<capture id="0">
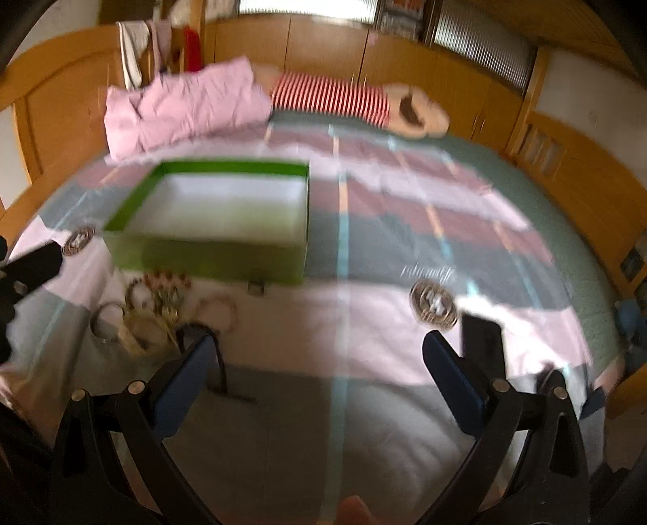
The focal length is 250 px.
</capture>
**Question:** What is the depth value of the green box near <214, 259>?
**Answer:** 26.7 centimeters.

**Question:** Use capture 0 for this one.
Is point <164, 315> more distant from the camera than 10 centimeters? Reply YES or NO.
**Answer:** YES.

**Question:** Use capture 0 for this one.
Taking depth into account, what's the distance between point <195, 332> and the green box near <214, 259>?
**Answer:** 8.7 centimeters.

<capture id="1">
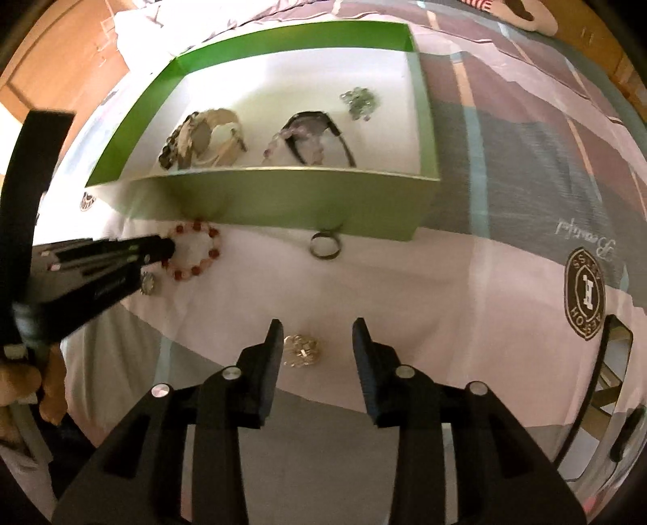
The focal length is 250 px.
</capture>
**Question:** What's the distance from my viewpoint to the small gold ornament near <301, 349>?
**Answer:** 15.0 centimeters.

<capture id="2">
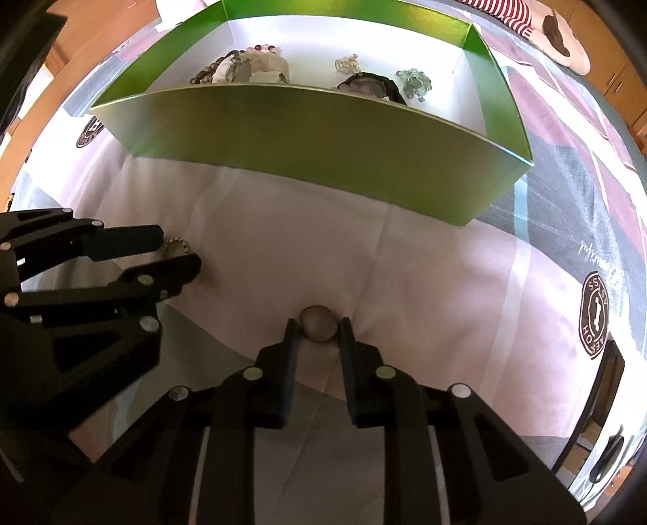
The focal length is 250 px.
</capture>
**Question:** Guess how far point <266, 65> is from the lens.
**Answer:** 15.8 centimeters.

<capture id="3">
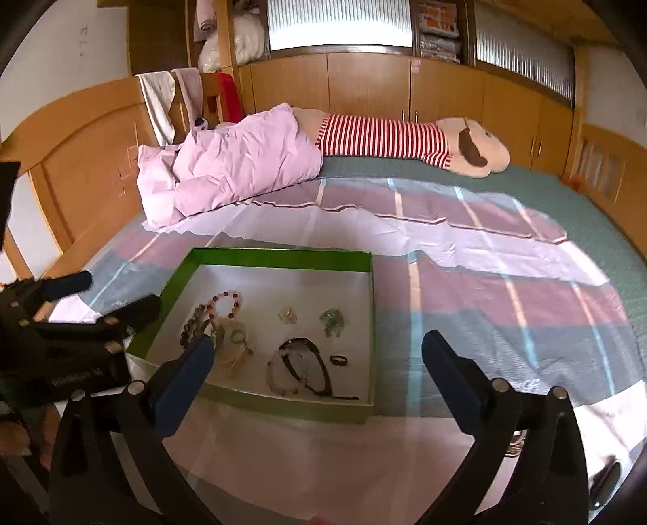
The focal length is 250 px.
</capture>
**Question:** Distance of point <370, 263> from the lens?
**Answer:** 33.5 centimeters.

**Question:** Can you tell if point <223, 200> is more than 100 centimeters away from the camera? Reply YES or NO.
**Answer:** NO.

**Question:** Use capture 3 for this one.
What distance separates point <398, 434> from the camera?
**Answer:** 20.6 centimeters.

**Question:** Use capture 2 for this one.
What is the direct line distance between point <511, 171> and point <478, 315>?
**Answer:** 8.6 centimeters.

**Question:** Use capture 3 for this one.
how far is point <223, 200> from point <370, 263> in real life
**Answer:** 45.1 centimeters.

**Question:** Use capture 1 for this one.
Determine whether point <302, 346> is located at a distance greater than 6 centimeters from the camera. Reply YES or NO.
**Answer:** YES.

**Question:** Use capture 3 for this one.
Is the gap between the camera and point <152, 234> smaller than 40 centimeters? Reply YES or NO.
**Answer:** NO.

